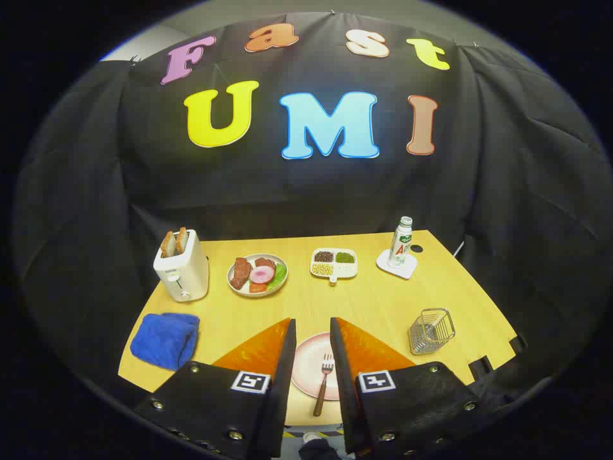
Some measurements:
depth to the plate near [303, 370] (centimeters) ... 33
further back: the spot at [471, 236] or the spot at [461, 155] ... spot at [471, 236]
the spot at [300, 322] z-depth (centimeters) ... 47
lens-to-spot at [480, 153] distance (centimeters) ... 64
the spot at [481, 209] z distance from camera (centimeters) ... 73
